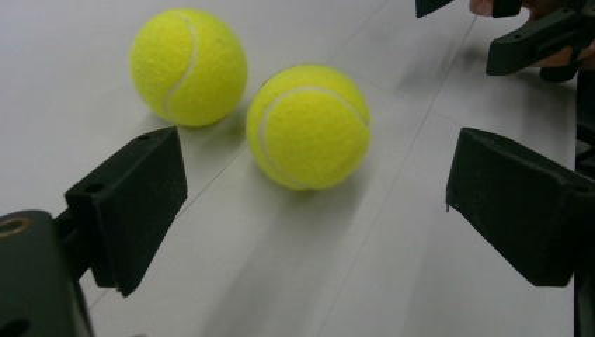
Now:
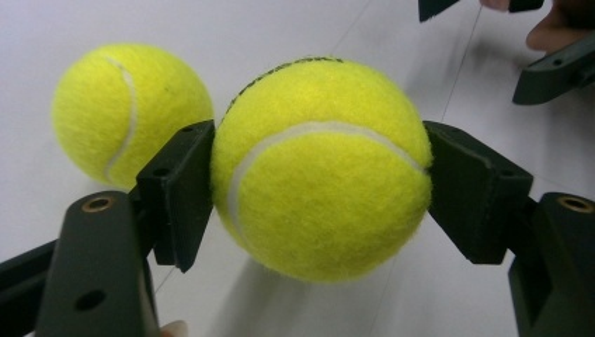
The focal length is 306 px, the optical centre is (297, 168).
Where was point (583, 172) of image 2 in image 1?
[550, 150]
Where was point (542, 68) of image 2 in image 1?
[505, 40]
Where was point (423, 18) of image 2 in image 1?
[419, 16]
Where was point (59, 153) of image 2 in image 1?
[119, 99]
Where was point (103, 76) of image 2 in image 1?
[174, 25]
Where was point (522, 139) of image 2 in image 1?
[501, 122]
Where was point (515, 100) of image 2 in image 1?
[486, 72]
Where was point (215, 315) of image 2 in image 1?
[238, 221]
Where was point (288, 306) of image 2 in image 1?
[296, 221]
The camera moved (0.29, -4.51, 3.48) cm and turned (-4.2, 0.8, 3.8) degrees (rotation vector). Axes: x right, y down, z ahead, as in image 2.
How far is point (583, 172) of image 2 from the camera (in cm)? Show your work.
Same point in image 1: (550, 150)
Lens distortion: small
Corrected for the turn = (550, 150) rotated by (4.2, -0.8, -3.8) degrees = (543, 111)
Disparity in y = 111 - 172 = -61 px
Pixels from centre = 111 - 168 = -57 px
Depth = (focal length * move down - pixels from centre * move ahead) / disparity = (306 * (-4.51) - (-57) * 3.48) / (-61) = (-1380.06 - (-198.36)) / (-61) = -1181.7 / (-61) = 19.4 cm
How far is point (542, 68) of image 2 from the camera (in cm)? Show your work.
Same point in image 1: (505, 40)
Lens distortion: small
Corrected for the turn = (505, 40) rotated by (4.2, -0.8, -3.8) degrees = (496, 0)
Disparity in y = 0 - 68 = -68 px
Pixels from centre = 0 - 168 = -168 px
Depth = (focal length * move down - pixels from centre * move ahead) / disparity = (306 * (-4.51) - (-168) * 3.48) / (-68) = (-1380.06 - (-584.64)) / (-68) = -795.42 / (-68) = 11.7 cm
